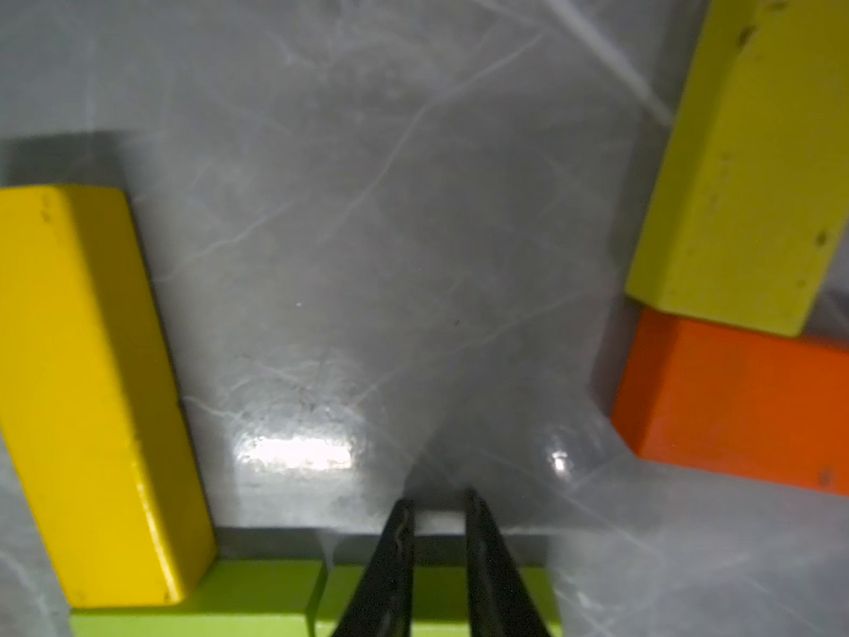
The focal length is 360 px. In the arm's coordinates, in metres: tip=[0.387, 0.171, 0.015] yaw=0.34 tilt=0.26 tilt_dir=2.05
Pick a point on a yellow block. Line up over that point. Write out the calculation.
Yellow block: at (35, 251)
Going straight down, the gripper lands at: (425, 515)
Error right in the picture ~ -0.075 m
Error up in the picture ~ 0.066 m
Picture right, in the arm's axes = (cos(yaw), sin(yaw)) = (cos(0.34), sin(0.34)) = (0.943, 0.333)
Picture up, in the arm's axes = (-sin(yaw), cos(yaw)) = (-0.333, 0.943)
Move = error right * picture right + error up * picture up = -0.075 * (0.943, 0.333) + 0.066 * (-0.333, 0.943) = (-0.093, 0.037) m
New position = tip + move = (0.387, 0.171) + (-0.093, 0.037) = (0.294, 0.208) m
Length of the move = sqrt((-0.093)**2 + 0.037**2) = 0.100 m
Already lined up (within 0.02 m)? 0.100 >= 0.02, so no
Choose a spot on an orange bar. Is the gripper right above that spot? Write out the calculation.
Orange bar: at (804, 412)
Going straight down, the gripper lands at: (425, 515)
Error right in the picture ~ 0.078 m
Error up in the picture ~ 0.036 m
Picture right, in the arm's axes = (cos(yaw), sin(yaw)) = (cos(0.34), sin(0.34)) = (0.943, 0.333)
Picture up, in the arm's axes = (-sin(yaw), cos(yaw)) = (-0.333, 0.943)
Move = error right * picture right + error up * picture up = 0.078 * (0.943, 0.333) + 0.036 * (-0.333, 0.943) = (0.062, 0.060) m
New position = tip + move = (0.387, 0.171) + (0.062, 0.060) = (0.449, 0.231) m
Length of the move = sqrt(0.062**2 + 0.060**2) = 0.086 m
Lined up (within 0.02 m)? 0.086 >= 0.02, so no
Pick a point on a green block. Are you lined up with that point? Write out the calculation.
Green block: at (253, 602)
Going straight down, the gripper lands at: (425, 515)
Error right in the picture ~ -0.043 m
Error up in the picture ~ -0.016 m
Picture right, in the arm's axes = (cos(yaw), sin(yaw)) = (cos(0.34), sin(0.34)) = (0.943, 0.333)
Picture up, in the arm's axes = (-sin(yaw), cos(yaw)) = (-0.333, 0.943)
Move = error right * picture right + error up * picture up = -0.043 * (0.943, 0.333) + (-0.016) * (-0.333, 0.943) = (-0.035, -0.029) m
New position = tip + move = (0.387, 0.171) + (-0.035, -0.029) = (0.352, 0.142) m
Length of the move = sqrt((-0.035)**2 + (-0.029)**2) = 0.045 m
Lined up (within 0.02 m)? 0.045 >= 0.02, so no
